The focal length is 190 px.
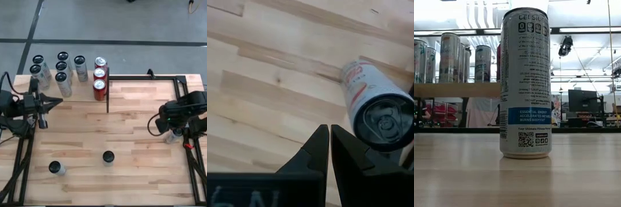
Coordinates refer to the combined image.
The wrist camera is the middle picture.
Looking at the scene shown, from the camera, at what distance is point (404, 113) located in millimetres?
150

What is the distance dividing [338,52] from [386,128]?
0.162 metres

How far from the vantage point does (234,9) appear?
0.271m

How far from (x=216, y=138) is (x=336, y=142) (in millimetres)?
342

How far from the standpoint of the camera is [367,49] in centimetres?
27.4

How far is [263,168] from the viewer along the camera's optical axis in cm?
38.2

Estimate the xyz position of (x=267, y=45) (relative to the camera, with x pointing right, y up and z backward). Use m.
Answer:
(-0.065, 0.089, -0.286)

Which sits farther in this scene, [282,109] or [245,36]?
[282,109]

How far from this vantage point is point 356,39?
0.886 feet

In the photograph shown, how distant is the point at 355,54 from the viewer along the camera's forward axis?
0.279m

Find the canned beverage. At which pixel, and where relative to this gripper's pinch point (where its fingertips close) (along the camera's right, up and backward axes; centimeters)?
(379,109), offset (4.3, 1.3, -4.2)

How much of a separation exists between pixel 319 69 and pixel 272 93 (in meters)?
0.089

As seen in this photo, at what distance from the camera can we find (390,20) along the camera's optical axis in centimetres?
25.6

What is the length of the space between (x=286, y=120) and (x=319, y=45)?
13.9 cm

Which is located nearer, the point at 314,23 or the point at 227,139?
the point at 314,23

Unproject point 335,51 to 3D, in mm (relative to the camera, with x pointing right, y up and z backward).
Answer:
(38, 77, -280)

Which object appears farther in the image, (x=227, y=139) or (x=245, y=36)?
(x=227, y=139)

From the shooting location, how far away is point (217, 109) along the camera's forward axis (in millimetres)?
338
